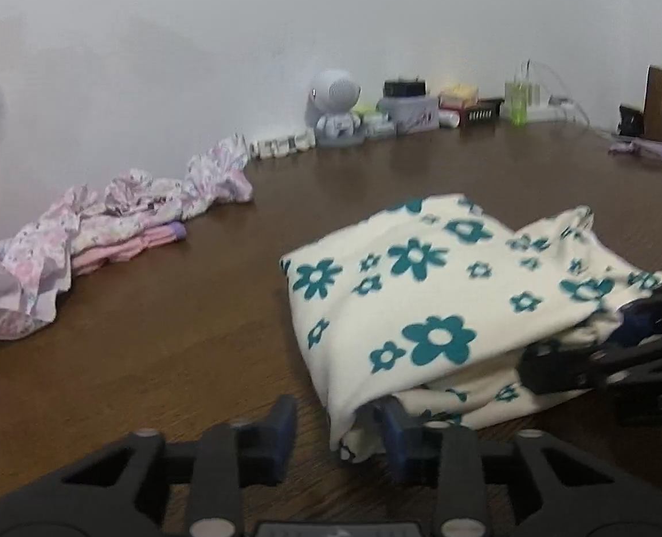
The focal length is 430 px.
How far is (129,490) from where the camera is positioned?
6.4 centimetres

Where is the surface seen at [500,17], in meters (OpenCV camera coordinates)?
(0.406, -0.628, 0.856)

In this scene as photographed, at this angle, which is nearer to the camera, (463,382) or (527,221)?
(463,382)

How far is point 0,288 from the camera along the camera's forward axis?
270 millimetres

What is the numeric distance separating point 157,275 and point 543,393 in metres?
0.32

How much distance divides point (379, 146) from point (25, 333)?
1.883 ft

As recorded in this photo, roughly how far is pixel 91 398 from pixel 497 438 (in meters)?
0.23

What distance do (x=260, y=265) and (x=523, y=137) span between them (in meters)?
0.58

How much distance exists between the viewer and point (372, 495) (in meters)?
0.16

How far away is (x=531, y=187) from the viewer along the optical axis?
0.46 m

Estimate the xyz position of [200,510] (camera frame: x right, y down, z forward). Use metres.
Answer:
(-0.023, 0.041, 0.062)

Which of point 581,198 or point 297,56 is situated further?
point 297,56

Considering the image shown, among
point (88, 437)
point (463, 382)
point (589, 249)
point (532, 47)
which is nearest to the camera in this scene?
point (463, 382)

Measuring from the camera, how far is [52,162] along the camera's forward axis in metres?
0.55

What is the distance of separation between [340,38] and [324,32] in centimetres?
3.4

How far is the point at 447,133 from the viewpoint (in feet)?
2.39

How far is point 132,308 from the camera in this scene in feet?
1.03

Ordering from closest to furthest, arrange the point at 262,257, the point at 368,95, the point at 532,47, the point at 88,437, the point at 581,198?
1. the point at 88,437
2. the point at 262,257
3. the point at 581,198
4. the point at 368,95
5. the point at 532,47

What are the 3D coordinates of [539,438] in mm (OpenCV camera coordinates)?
(50, 40, 87)

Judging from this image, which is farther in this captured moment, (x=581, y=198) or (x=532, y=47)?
(x=532, y=47)

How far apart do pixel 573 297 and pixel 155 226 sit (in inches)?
15.71

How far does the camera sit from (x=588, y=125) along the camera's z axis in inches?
31.12

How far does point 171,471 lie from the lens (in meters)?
0.09
